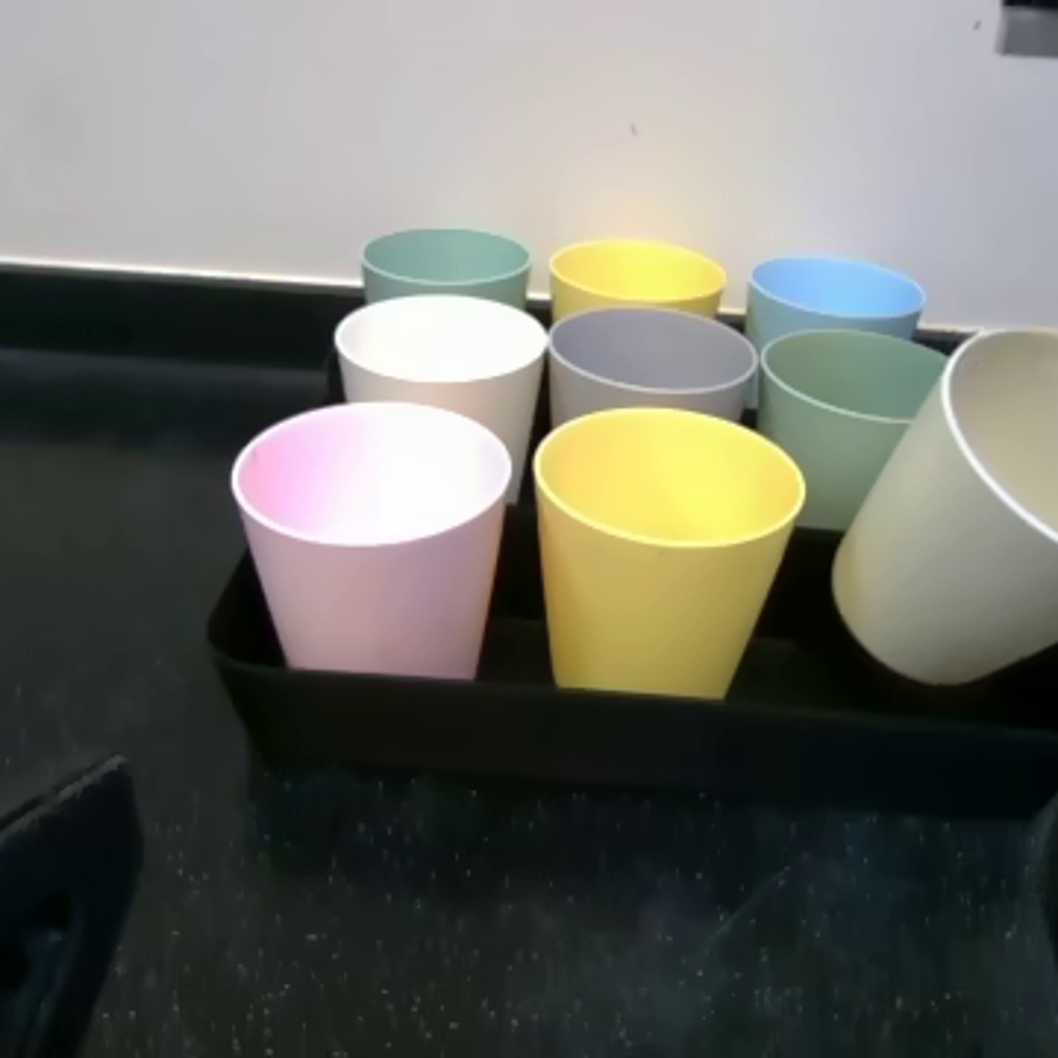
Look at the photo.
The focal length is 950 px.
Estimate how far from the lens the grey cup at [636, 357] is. 37.0 centimetres, roughly.
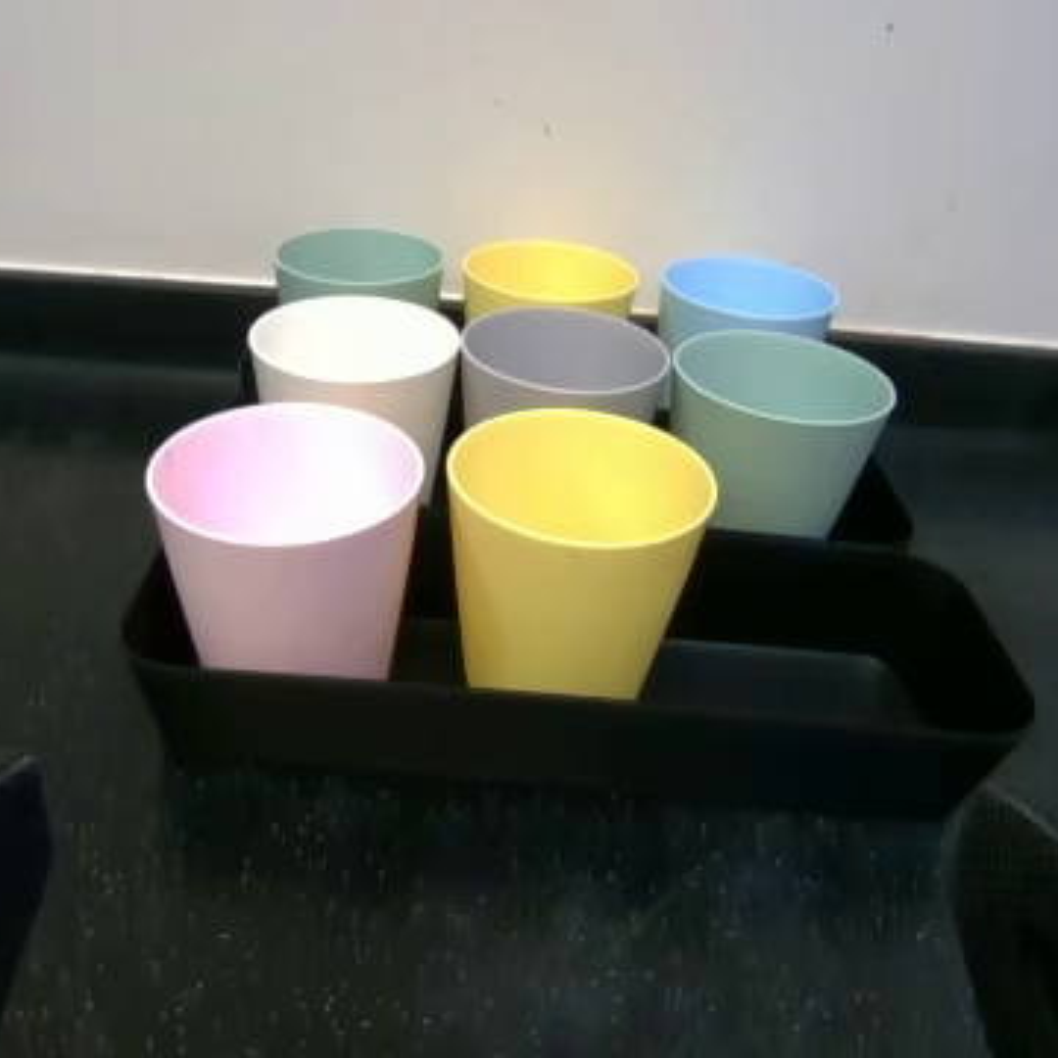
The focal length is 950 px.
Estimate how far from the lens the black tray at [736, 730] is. 26.8 centimetres, roughly.
